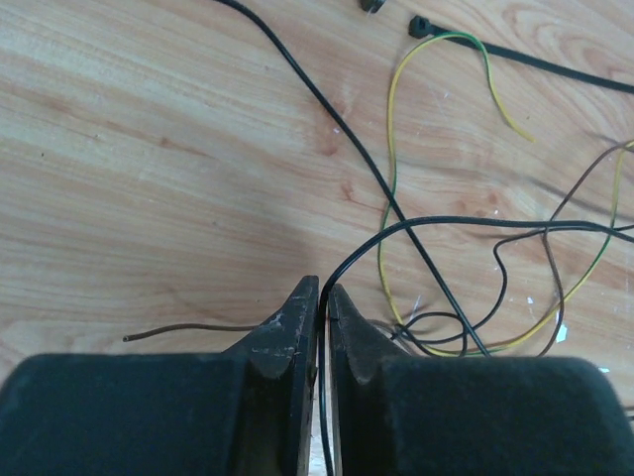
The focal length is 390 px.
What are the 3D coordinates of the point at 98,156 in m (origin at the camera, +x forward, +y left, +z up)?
(0.141, 0.083, 0.031)

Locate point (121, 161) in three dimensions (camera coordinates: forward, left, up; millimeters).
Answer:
(143, 75, 30)

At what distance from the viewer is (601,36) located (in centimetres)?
21.4

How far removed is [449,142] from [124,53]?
14.3cm

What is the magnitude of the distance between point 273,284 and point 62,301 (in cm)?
7.7

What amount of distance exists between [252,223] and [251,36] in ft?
0.250

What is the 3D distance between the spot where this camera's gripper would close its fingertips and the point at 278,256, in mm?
25

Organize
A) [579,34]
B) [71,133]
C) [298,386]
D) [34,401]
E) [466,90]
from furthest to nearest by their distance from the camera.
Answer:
[579,34], [466,90], [71,133], [298,386], [34,401]

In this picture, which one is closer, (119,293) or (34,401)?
(34,401)

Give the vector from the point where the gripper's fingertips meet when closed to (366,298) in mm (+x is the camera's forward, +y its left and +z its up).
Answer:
(25, -20, -7)

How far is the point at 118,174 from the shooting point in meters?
0.143

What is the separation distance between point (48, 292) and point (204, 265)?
55mm

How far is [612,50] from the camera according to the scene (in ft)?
0.711

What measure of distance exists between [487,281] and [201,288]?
138 mm

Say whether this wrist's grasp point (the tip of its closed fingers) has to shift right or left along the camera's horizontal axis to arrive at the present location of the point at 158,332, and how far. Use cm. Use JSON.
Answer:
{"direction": "left", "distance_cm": 6.3}

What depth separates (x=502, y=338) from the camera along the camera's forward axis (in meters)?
0.198

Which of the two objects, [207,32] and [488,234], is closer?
[207,32]

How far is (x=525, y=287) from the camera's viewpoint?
0.202 m

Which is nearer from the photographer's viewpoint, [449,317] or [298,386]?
[298,386]

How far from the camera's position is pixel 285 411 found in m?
0.049

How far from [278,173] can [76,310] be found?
0.092 meters

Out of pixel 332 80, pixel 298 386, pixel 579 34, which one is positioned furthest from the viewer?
pixel 579 34

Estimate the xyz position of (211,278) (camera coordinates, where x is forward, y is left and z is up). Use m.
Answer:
(0.154, 0.044, -0.015)

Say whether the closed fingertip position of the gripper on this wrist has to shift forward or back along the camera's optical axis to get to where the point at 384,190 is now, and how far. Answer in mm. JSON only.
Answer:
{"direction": "forward", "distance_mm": 24}

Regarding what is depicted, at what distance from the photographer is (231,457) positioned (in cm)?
3.4

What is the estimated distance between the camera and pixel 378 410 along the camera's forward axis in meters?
0.036

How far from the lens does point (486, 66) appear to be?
0.191 metres
